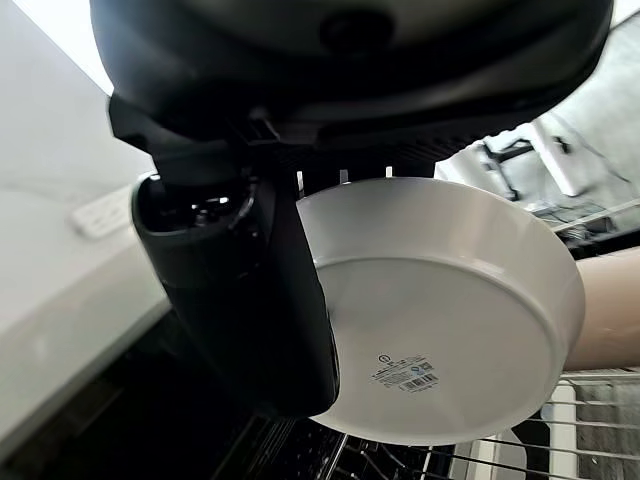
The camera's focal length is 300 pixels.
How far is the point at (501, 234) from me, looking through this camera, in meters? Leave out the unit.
0.098
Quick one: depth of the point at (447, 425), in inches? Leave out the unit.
5.6
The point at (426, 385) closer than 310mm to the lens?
Yes.
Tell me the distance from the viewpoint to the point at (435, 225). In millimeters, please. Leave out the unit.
91
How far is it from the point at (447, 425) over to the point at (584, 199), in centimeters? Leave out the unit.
129.6
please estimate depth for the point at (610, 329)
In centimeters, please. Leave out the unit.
16.8
